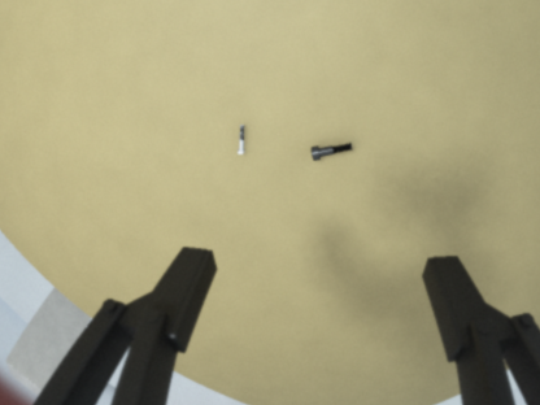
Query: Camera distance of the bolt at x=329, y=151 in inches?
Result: around 9.3 inches
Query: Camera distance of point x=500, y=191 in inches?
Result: around 9.3 inches
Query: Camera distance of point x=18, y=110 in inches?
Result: around 10.7 inches
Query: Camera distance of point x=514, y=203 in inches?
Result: around 9.5 inches
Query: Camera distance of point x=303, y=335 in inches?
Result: around 15.4 inches
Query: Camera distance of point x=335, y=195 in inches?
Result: around 10.5 inches
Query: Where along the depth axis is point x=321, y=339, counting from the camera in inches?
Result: around 15.5 inches
